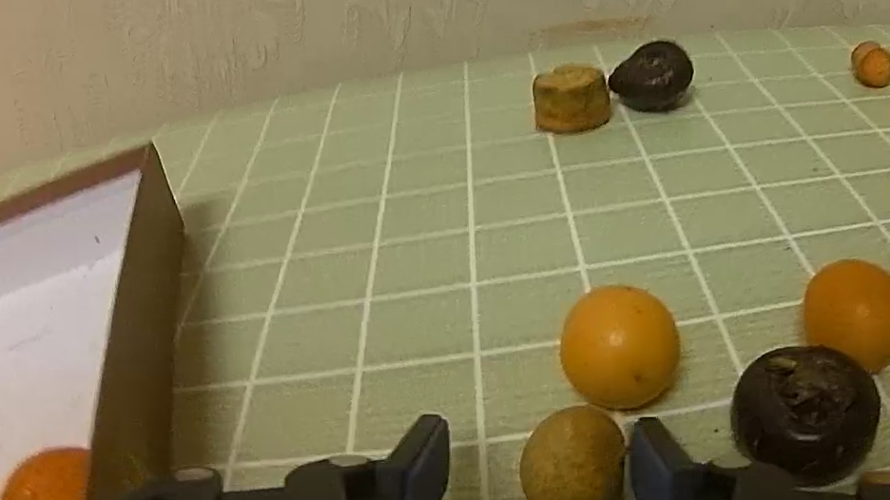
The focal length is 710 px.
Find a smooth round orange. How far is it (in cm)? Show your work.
Location: (618, 347)
Edge pixels: (557, 349), (681, 349)
Size in the image = 681 - 557 = 124 px
True size ~ 3.2 cm
Depth = focal length * true size / size in the image = 710 * 3.2 / 124 = 18.3 cm
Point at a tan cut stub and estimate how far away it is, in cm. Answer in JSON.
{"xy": [570, 102], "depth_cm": 31.5}
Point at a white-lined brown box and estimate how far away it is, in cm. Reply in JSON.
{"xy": [143, 285], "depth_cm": 21.0}
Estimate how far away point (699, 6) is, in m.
0.428
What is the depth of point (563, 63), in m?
0.390
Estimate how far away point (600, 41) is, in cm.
43.4
